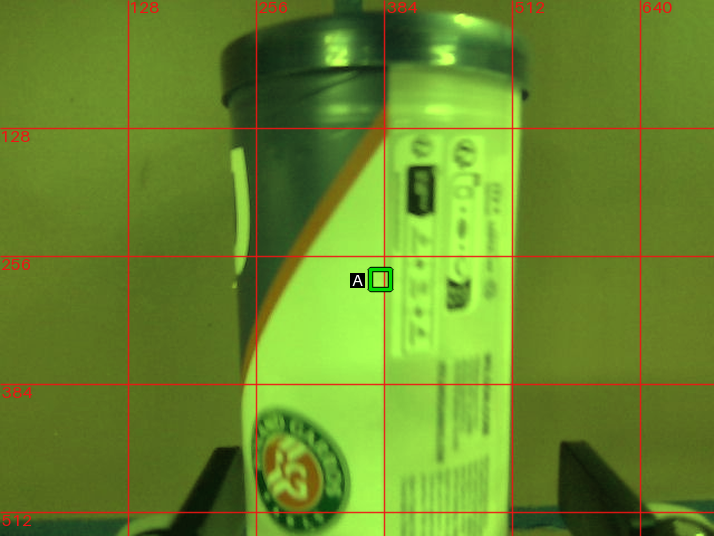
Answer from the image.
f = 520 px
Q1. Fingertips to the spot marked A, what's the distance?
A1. About 7.9 cm.

